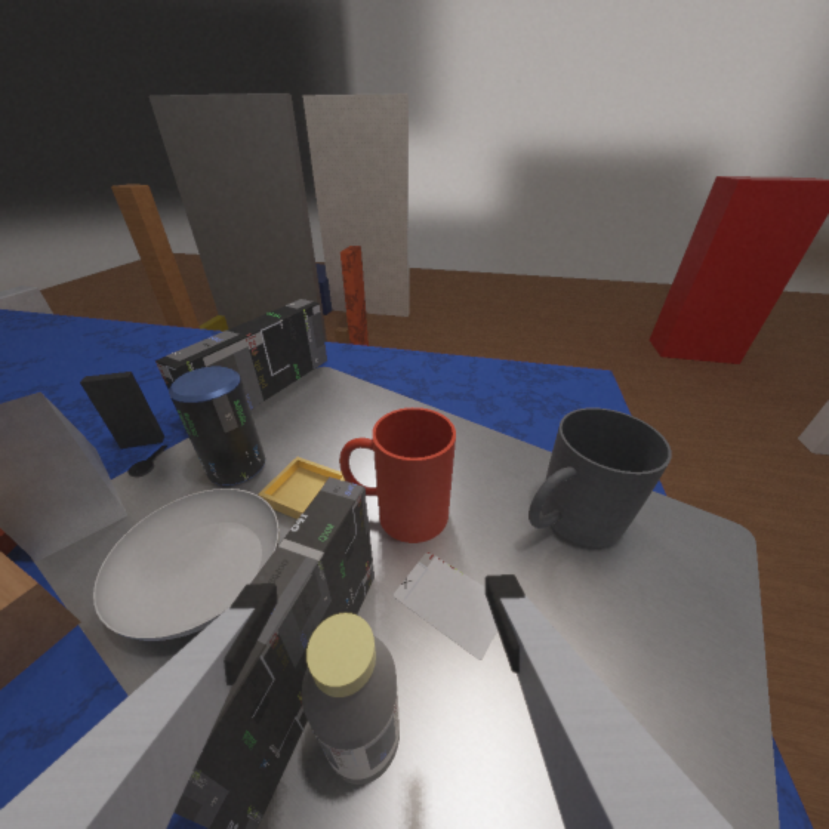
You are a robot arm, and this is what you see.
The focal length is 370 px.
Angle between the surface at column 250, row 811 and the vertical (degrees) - 0°
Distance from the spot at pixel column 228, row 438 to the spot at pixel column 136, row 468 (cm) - 15.1 centimetres
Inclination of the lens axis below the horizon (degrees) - 36°
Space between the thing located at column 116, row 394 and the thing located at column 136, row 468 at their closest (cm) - 1.1 centimetres
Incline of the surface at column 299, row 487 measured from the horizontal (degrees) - 0°
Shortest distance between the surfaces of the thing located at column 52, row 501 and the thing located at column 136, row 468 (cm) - 1.7 centimetres
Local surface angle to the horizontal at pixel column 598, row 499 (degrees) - 88°
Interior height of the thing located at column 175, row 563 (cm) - 2.8 centimetres
